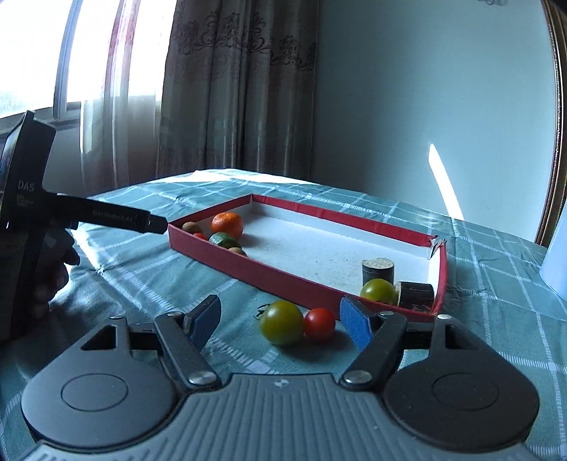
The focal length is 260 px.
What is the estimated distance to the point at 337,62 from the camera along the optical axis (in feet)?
3.823

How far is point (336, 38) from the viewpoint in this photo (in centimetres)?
112.2

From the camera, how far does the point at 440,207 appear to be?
3.227ft

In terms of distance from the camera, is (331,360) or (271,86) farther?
(271,86)

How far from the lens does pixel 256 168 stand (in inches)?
46.91

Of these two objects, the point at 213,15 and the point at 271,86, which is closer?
the point at 213,15

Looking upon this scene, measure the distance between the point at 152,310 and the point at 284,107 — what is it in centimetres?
127.2

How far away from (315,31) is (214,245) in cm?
150.3

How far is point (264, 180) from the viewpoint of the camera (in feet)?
2.383

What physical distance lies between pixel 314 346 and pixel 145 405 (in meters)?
0.168

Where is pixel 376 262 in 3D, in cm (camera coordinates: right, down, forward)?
(9.9, 2.8, 26.1)

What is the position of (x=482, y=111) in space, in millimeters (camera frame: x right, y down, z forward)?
(795, -488, 728)

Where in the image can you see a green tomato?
(378, 291)

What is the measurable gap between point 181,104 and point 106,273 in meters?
0.939

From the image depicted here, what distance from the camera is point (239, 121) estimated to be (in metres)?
1.103

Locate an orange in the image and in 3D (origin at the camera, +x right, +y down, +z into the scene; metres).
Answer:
(228, 223), at (-0.068, -0.015, 0.341)

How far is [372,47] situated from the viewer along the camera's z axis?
1.002 meters

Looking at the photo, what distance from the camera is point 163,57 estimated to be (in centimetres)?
76.7

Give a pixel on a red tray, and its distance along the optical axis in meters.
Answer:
[269, 273], 0.243 meters

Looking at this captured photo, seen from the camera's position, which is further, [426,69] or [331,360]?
[426,69]
